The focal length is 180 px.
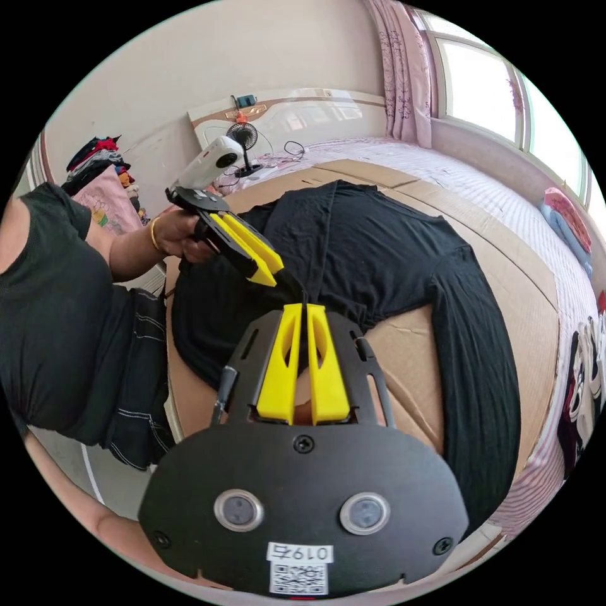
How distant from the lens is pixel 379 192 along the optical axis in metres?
0.594

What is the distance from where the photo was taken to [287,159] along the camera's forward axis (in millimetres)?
1228

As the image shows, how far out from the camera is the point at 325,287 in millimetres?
342

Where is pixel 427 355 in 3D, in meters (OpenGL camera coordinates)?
(0.202, -0.081, -0.244)

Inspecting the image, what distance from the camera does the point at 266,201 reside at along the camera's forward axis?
0.677 meters

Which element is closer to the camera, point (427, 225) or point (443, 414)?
point (443, 414)

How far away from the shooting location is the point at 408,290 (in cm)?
31.0

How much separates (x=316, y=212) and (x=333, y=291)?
0.343 m

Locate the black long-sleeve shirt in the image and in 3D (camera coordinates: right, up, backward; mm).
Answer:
(378,252), at (175, 125, -385)

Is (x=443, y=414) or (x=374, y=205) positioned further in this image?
(x=374, y=205)

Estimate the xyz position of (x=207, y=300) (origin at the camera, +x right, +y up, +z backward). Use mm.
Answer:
(-231, 13, -385)

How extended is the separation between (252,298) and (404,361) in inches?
12.13

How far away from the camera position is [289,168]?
41.01 inches

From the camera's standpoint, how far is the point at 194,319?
0.360 meters

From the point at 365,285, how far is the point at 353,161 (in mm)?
1167

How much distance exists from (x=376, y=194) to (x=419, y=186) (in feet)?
1.107

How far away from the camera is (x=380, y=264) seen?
1.188 feet

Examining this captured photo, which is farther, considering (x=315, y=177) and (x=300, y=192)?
(x=315, y=177)
